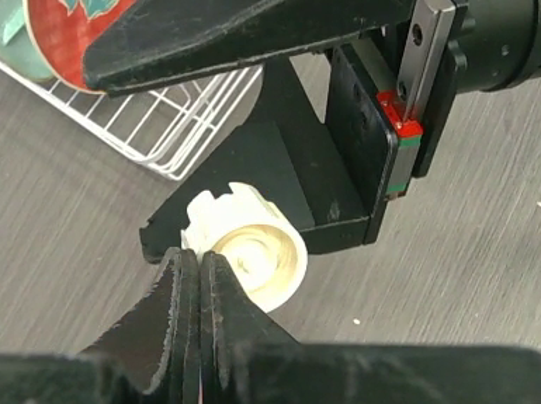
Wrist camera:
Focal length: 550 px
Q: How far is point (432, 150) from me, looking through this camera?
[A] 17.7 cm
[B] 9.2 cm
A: [A] 17.7 cm
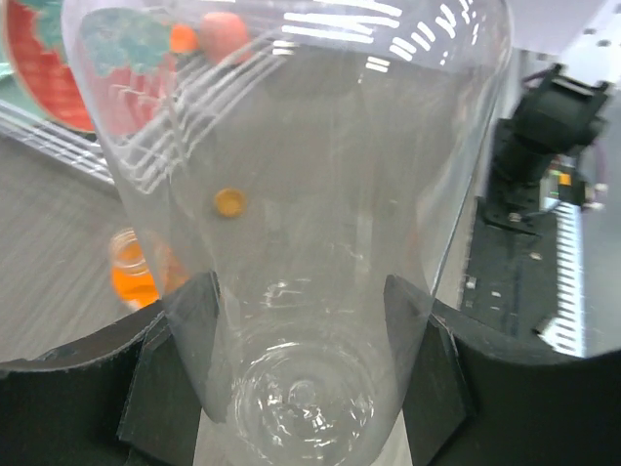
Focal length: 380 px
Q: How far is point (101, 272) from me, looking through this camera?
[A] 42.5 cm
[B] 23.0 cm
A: [A] 42.5 cm
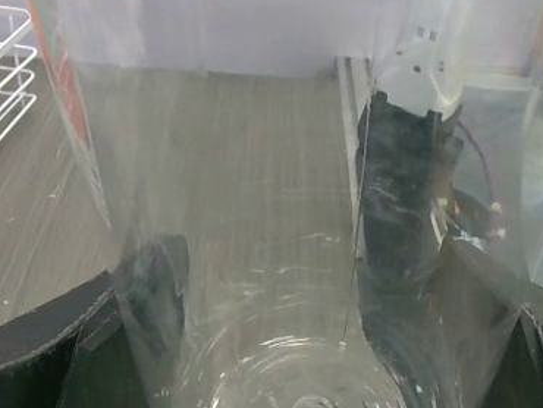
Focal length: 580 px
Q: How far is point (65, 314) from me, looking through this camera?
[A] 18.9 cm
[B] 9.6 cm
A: [B] 9.6 cm
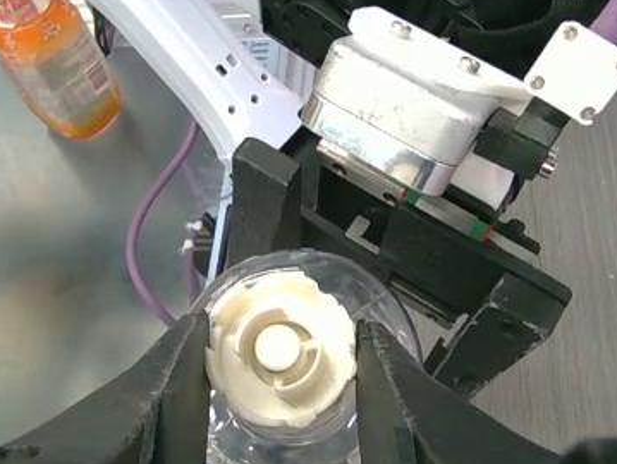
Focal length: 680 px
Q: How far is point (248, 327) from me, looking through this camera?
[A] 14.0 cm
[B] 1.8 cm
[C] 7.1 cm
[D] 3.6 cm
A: [A] 14.0 cm
